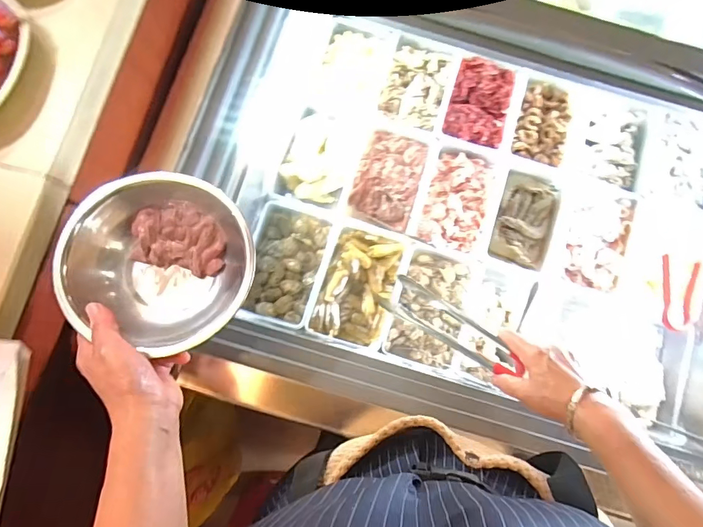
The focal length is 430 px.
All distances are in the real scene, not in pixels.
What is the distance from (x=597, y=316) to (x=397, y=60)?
59.6 centimetres

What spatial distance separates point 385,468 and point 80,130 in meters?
0.425

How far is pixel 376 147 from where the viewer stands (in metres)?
0.769

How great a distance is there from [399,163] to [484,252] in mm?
218

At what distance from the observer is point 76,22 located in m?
0.439

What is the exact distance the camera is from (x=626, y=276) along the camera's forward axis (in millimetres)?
710

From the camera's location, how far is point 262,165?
2.373ft

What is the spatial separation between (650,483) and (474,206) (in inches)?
19.24

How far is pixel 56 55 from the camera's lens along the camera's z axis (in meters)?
0.435

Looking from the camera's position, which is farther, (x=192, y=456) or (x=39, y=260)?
(x=192, y=456)

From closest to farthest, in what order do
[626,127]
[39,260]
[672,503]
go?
[672,503], [39,260], [626,127]

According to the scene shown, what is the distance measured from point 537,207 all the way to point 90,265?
67.8 cm

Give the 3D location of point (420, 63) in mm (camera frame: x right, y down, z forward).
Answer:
(134, -376, 802)

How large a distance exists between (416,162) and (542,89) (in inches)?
11.26

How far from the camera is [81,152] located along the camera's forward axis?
449 mm

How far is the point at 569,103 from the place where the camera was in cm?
80.3

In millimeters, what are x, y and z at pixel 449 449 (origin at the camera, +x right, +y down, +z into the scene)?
(87, 162, 369)

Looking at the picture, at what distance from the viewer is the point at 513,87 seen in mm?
763

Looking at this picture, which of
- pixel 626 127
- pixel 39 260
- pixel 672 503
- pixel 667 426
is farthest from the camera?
pixel 626 127

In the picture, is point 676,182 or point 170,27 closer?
point 170,27

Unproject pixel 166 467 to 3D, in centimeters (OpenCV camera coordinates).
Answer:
(-14.7, 16.6, 36.5)

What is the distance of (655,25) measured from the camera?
0.755 m

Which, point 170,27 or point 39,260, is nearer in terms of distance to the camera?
point 39,260
